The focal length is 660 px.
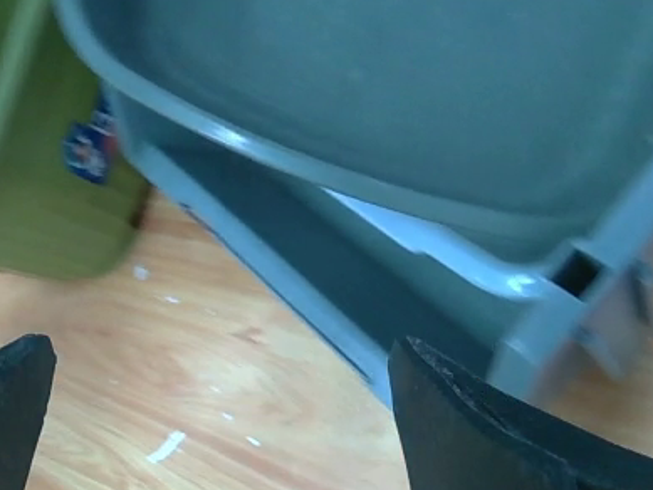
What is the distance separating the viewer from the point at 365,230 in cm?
42.0

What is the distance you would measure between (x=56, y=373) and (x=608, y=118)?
432mm

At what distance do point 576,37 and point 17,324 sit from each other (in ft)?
1.574

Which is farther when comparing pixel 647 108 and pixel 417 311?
pixel 417 311

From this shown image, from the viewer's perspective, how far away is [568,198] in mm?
286

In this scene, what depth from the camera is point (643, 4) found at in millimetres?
305

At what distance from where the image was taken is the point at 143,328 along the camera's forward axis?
48.3cm

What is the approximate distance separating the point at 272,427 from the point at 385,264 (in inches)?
4.97

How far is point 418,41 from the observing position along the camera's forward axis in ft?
0.994

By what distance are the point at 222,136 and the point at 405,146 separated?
0.296 feet

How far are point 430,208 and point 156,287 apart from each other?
30.4 centimetres

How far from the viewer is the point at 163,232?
0.501 meters

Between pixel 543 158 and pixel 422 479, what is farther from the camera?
pixel 543 158

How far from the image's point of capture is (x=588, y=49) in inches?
12.00

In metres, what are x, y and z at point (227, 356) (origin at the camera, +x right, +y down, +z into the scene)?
(-0.069, 0.077, 0.444)

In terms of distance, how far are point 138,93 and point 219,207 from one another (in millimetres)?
136

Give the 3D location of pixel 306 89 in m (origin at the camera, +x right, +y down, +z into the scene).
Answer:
(-0.010, -0.069, 0.296)

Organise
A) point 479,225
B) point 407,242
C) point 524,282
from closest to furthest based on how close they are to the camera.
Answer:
point 479,225
point 524,282
point 407,242

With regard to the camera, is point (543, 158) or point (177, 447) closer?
point (543, 158)

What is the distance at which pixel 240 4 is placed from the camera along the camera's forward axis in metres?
0.302

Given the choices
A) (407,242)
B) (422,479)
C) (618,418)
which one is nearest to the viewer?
(422,479)

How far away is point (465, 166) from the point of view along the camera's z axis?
293 mm

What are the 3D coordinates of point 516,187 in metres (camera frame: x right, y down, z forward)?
(0.081, -0.025, 0.293)
